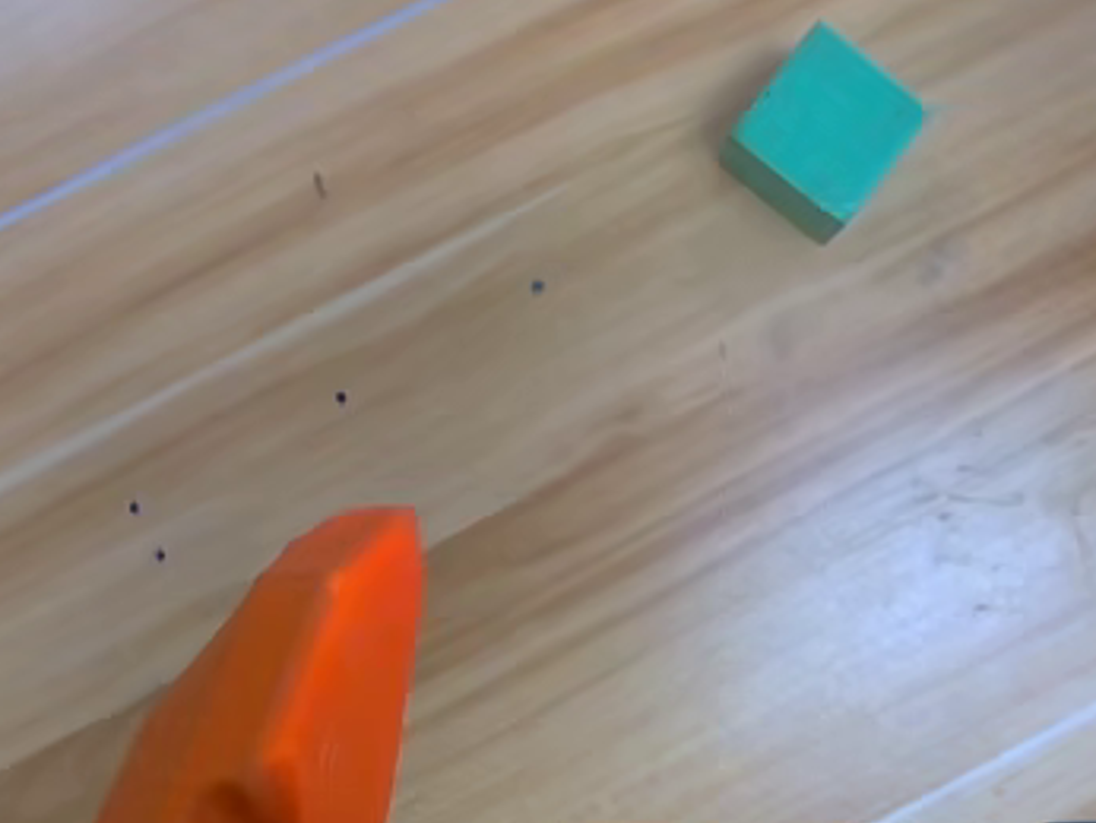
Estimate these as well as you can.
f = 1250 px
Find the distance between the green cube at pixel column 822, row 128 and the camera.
33.6 cm.
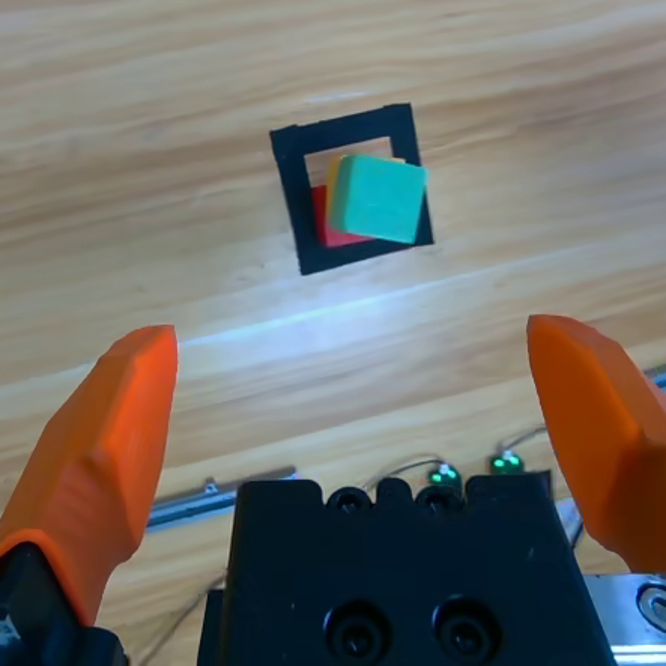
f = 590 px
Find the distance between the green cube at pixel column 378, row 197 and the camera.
34.1 cm.
